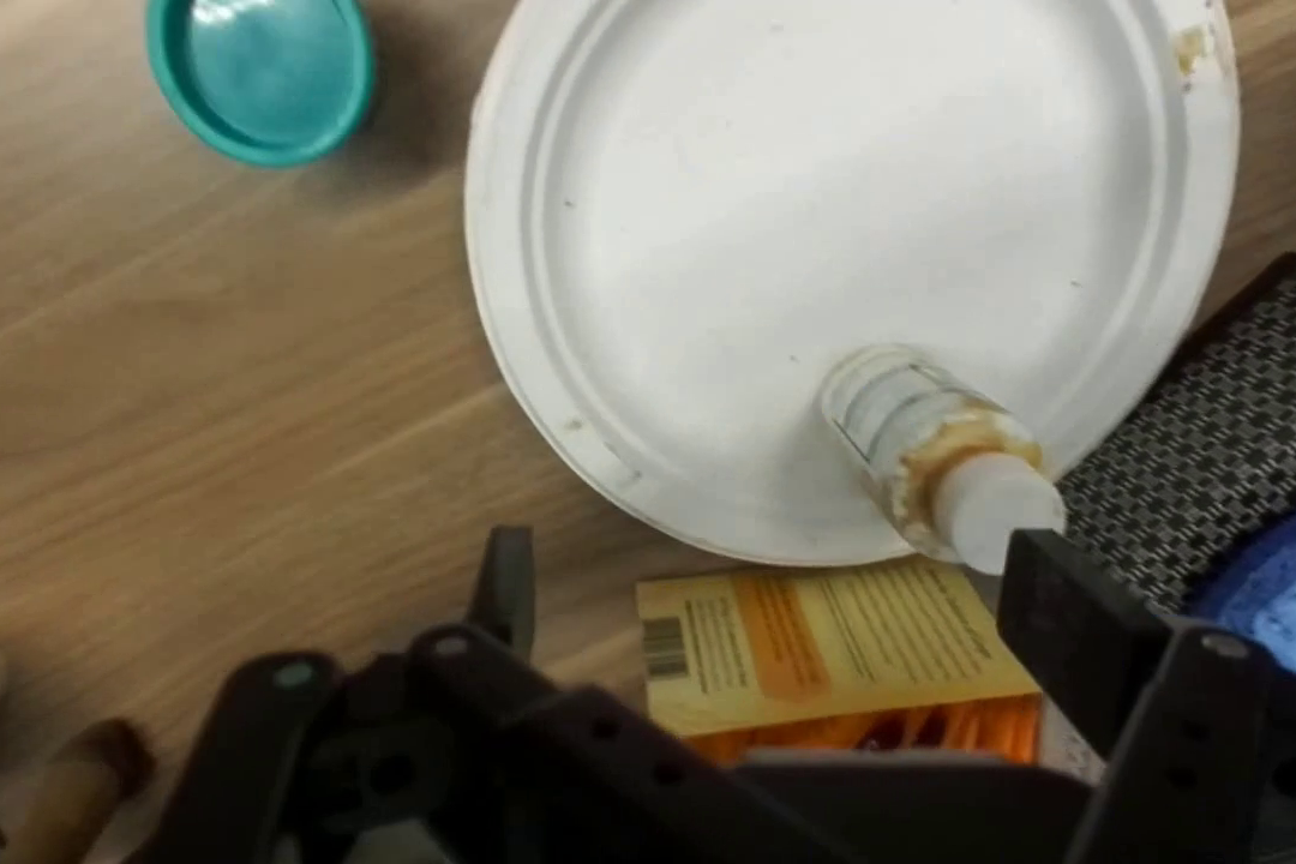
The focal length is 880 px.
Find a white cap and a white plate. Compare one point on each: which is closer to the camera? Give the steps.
White cap: at (999, 499), depth ≈ 19.8 cm
White plate: at (790, 181), depth ≈ 26.4 cm
Comparison: 19.8 < 26.4
Answer: white cap
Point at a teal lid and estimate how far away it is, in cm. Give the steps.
Pixel: (262, 61)
Opposite edges: (159, 83), (373, 83)
Size in pixels = 373 - 159 = 214 px
Real size ≈ 4.8 cm
Distance from the camera = focal length × real size / size in pixels = 880 × 4.8 / 214 = 19.7 cm
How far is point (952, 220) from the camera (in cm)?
26.8
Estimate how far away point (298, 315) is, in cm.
27.9
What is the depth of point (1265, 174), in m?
0.265
